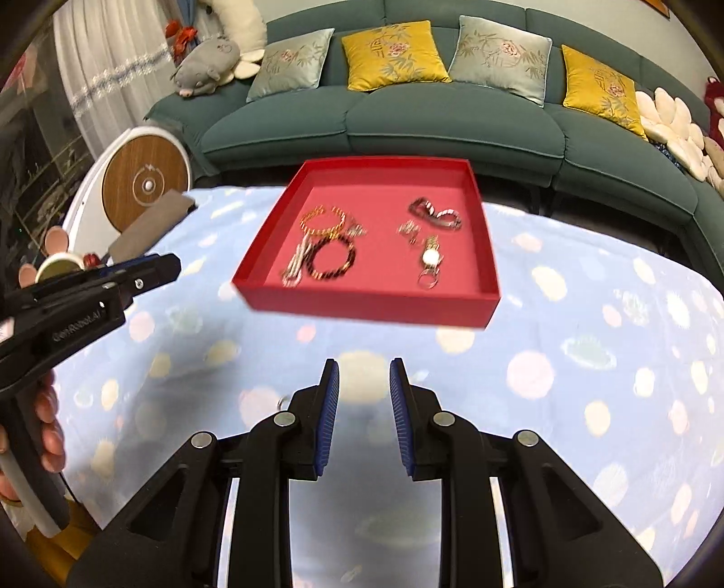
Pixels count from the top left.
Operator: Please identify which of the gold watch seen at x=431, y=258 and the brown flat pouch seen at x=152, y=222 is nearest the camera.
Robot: The gold watch
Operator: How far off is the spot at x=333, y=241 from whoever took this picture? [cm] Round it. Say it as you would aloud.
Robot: Thirty-three centimetres
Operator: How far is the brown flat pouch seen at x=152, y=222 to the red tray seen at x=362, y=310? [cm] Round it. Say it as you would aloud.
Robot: Forty-nine centimetres
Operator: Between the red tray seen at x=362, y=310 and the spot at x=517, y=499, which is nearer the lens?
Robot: The spot at x=517, y=499
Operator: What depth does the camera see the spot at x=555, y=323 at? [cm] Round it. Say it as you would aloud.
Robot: Twenty-three centimetres
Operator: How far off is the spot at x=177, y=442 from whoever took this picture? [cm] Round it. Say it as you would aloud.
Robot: Twenty centimetres
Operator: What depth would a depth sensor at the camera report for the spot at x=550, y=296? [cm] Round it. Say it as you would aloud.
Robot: Twenty-five centimetres
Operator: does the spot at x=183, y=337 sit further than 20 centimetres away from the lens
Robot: Yes
